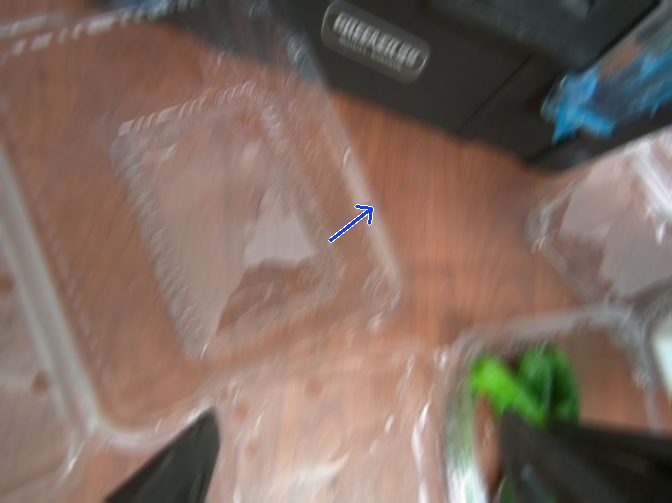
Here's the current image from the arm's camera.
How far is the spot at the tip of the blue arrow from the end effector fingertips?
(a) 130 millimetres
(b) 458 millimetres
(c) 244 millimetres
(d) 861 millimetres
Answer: (a) 130 millimetres
